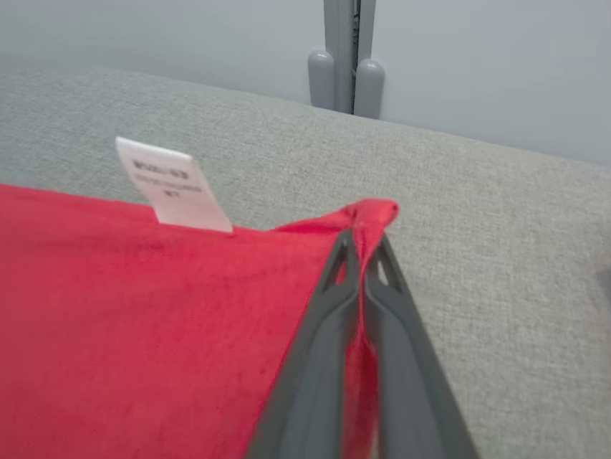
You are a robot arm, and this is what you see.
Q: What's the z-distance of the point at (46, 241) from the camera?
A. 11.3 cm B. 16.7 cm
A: B
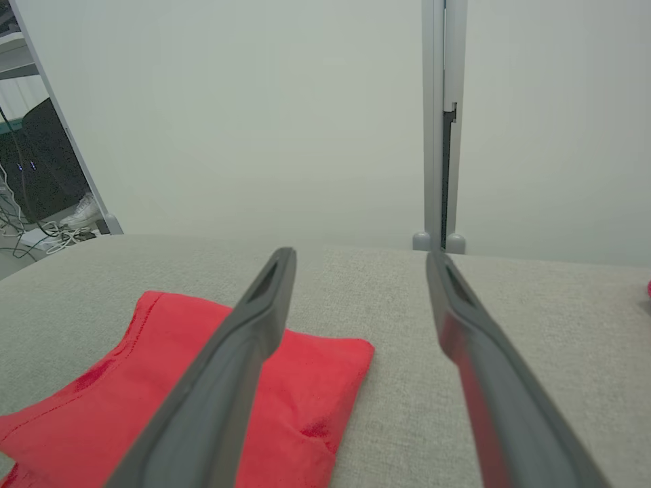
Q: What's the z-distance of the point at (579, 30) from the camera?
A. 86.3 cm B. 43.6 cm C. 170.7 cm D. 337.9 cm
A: B
